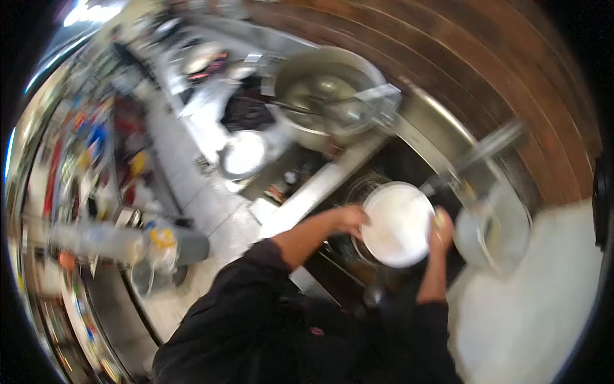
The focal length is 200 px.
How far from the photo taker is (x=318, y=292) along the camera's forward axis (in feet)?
1.76

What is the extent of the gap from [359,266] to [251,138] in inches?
26.94

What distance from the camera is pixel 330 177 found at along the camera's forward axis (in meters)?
0.60

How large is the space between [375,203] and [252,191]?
55.7cm

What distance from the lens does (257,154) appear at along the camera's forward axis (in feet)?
2.29

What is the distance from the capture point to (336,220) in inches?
19.03

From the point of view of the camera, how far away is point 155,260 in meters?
1.06

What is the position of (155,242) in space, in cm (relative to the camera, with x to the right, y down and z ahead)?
(-107.4, 28.8, 106.1)

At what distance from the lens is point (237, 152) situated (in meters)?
0.70

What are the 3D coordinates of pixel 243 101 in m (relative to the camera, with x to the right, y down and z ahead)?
(-0.299, -0.470, 0.799)

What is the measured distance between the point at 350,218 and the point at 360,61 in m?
0.49

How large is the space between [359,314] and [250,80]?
49.42 inches

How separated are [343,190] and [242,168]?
1.366ft

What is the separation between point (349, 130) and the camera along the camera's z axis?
47.4 centimetres

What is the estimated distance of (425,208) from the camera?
48.1 centimetres

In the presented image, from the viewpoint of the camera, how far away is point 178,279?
1.52m

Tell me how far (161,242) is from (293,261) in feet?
3.91

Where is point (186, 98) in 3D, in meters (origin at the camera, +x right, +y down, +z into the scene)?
(-0.728, -0.623, 0.899)
